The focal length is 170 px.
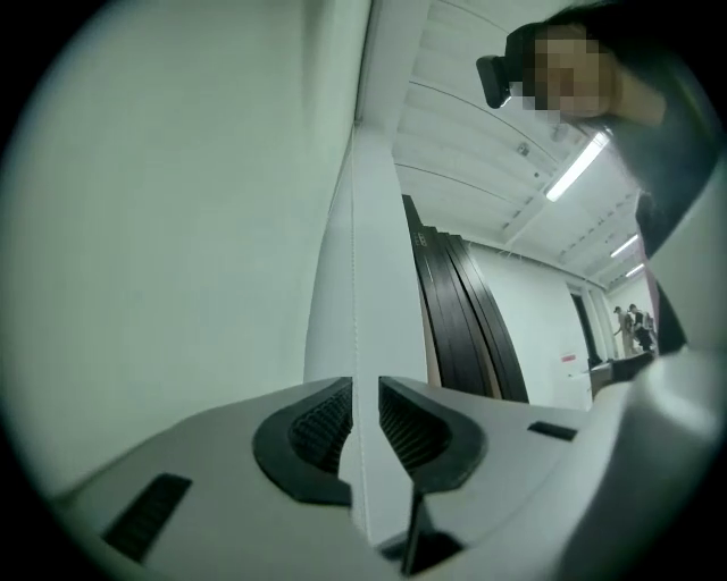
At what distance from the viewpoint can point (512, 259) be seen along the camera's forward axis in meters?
2.27

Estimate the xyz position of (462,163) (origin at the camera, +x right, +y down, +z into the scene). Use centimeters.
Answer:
(93.6, -122.2, 128.5)

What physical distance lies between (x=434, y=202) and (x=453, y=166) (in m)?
0.45

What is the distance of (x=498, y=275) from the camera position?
2.04 meters

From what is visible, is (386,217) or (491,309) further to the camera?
(491,309)

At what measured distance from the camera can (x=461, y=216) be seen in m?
1.85

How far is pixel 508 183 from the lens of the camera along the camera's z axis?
1.36 meters

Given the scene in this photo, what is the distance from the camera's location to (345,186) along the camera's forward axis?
0.47 meters

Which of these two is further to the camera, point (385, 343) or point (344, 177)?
point (344, 177)

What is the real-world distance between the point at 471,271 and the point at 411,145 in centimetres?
131.1

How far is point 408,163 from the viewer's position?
135.7cm

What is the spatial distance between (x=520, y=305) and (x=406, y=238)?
2.54 metres

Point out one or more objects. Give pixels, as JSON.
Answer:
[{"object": "chain", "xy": [353, 284]}]

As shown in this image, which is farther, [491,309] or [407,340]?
[491,309]

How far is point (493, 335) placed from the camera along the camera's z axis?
0.52m

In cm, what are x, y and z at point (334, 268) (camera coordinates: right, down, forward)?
(-6.1, -4.5, 33.5)

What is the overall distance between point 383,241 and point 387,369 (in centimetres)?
27.9

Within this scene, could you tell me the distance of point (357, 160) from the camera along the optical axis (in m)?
0.57
